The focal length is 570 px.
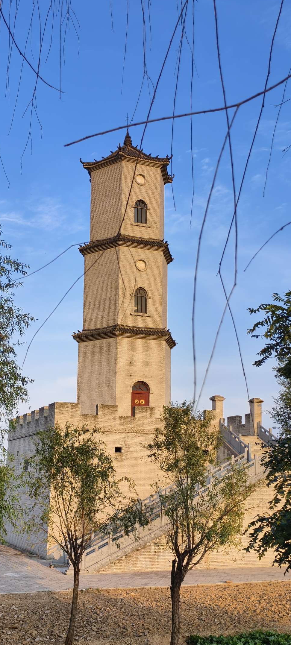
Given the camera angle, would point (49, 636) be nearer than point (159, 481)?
Yes

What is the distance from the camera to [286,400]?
1088 inches

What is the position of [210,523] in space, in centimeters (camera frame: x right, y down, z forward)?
(210, 652, 1853)

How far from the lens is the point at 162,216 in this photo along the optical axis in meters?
28.8

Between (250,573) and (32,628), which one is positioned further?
(250,573)

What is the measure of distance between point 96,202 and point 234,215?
2721 cm

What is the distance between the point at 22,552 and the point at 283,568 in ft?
33.2

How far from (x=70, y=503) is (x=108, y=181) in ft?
62.9

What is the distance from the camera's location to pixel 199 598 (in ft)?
49.2

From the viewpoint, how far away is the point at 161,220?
28777mm

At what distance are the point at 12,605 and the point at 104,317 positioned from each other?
14.7m

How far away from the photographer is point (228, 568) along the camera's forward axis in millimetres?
20178

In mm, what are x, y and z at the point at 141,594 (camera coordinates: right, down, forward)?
(-98, 7117, 14867)

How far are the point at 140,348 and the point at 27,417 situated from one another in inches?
233

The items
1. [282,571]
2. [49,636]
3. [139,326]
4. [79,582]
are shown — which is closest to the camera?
[49,636]

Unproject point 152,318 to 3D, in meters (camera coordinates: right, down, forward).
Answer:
(0.34, -0.17, 26.58)

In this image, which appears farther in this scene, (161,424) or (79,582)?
(161,424)

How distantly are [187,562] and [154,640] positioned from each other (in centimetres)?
207

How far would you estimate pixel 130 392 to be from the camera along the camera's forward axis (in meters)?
24.9

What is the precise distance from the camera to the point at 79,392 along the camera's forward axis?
84.8 ft

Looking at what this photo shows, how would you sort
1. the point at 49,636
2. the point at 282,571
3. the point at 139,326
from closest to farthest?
the point at 49,636, the point at 282,571, the point at 139,326

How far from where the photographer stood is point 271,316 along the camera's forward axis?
7.45 metres

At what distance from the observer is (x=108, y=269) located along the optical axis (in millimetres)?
26607
